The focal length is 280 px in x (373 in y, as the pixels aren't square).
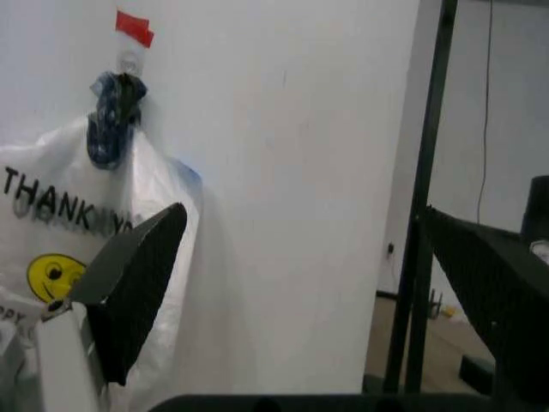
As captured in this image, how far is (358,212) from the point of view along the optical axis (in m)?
0.547

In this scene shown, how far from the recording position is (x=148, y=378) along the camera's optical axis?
1.217ft

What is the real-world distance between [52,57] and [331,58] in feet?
1.530

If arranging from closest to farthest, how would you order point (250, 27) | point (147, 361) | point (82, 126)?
point (147, 361), point (82, 126), point (250, 27)

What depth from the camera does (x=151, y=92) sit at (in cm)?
46.2

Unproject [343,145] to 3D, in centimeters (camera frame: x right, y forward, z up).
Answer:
(13.6, 53.4, 9.0)

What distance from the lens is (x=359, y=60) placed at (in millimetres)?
534

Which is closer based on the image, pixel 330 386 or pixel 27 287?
pixel 27 287

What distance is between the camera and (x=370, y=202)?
552mm

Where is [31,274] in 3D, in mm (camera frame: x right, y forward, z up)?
(-357, 405, -73)

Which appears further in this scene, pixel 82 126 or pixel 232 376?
pixel 232 376

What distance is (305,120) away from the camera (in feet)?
1.696

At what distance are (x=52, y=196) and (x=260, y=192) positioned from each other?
32.2cm

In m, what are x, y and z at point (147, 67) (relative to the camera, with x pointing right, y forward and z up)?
(-0.208, 0.459, 0.176)

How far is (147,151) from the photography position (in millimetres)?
443

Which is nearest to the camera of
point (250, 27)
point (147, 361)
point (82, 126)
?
point (147, 361)

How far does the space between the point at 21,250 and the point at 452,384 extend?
68.80 inches

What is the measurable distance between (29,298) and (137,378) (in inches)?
7.51

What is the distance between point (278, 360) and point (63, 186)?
16.55 inches

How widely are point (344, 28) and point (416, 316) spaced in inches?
28.95

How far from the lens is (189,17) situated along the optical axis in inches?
18.47

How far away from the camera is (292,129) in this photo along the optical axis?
51.3cm

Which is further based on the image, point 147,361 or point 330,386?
point 330,386
